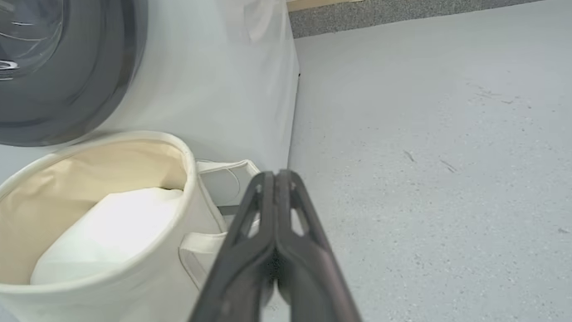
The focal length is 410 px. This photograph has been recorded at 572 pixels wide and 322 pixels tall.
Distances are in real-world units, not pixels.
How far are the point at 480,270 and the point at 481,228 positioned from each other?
72 mm

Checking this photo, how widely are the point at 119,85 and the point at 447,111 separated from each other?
62.8cm

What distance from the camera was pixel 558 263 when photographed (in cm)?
56.2

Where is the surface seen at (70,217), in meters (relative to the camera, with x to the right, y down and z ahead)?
(-0.346, 0.090, 0.657)

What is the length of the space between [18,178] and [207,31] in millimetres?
360

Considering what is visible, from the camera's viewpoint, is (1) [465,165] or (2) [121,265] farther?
(1) [465,165]

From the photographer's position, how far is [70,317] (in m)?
0.441

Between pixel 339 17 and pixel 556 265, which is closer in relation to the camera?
pixel 556 265

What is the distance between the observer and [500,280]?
0.561m

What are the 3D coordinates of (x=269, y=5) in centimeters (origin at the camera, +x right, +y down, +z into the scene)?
(-3.1, -27.9, 71.3)

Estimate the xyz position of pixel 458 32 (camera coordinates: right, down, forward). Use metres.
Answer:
(0.443, -0.330, 1.038)

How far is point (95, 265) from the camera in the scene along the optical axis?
567 mm

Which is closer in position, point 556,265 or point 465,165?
point 556,265

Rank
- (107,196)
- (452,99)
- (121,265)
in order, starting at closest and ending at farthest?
(121,265) → (107,196) → (452,99)

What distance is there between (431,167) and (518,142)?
0.163 metres

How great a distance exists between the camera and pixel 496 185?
675mm

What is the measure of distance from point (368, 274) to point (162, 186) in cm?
34.1

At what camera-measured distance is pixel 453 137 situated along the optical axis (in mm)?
774

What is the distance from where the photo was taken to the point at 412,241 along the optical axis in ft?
2.068

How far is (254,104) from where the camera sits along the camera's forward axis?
1.889 feet

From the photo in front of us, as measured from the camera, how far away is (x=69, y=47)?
1.597ft

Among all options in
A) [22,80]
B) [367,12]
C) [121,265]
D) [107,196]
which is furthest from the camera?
[367,12]

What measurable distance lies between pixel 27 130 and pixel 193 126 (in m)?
0.233
